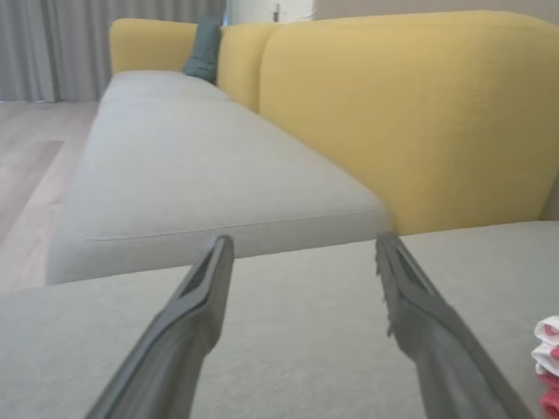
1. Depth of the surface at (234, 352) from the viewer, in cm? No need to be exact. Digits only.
26
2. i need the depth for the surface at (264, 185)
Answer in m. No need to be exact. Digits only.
0.63
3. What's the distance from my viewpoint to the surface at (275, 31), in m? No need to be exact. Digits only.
1.44
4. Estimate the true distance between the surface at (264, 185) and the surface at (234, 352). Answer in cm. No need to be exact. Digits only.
40
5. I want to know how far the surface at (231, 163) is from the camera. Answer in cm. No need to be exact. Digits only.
70
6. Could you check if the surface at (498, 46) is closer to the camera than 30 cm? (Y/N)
N
